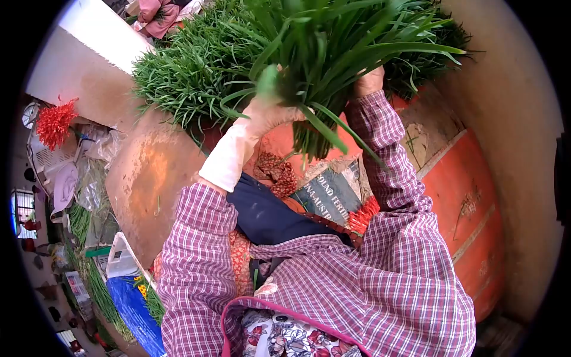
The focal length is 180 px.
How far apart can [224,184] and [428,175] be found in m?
0.86

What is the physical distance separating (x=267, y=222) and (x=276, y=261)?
0.323ft

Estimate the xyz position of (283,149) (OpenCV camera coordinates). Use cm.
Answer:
(-2.8, -13.1, 78.3)

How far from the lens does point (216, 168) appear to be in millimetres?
233

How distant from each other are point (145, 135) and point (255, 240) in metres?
0.50

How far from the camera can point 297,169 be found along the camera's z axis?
0.74 meters

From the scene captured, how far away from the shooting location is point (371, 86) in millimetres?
222

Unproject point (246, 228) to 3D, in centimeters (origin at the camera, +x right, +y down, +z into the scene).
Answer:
(-10.4, 11.6, 41.7)

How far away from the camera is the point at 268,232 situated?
1.361ft

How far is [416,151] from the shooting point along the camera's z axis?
704 mm

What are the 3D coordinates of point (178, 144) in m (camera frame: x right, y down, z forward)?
(-0.314, -0.100, 0.439)

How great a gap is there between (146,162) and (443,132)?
1.30 m

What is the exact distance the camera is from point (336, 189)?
2.448ft

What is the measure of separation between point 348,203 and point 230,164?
60.4cm

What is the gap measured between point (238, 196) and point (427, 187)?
32.06 inches

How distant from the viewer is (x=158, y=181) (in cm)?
42.5

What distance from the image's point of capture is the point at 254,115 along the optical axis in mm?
243

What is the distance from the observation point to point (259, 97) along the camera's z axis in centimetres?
25.7
